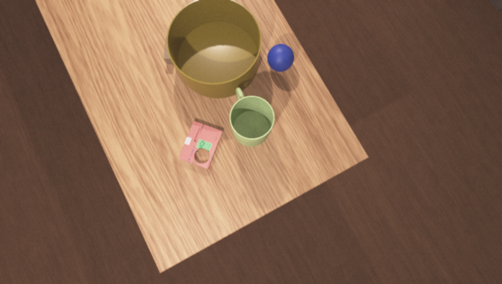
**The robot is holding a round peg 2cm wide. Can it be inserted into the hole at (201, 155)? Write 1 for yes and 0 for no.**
1

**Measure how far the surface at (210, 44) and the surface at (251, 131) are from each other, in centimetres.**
25

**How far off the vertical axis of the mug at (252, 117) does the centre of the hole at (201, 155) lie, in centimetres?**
14

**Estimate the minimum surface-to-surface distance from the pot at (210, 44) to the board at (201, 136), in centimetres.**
7

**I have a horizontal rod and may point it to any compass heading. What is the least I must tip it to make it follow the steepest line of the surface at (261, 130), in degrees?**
0

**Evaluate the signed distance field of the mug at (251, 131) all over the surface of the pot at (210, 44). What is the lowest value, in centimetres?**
1

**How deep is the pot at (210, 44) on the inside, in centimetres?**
10

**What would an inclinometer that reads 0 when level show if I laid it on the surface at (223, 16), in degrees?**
90

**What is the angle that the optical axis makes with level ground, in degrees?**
80

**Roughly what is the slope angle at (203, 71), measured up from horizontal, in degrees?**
0

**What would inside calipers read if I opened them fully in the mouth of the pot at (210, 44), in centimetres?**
21

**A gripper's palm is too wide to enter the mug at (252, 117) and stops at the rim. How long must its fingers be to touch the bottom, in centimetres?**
11

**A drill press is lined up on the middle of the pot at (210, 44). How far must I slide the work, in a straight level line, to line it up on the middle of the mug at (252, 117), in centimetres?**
20

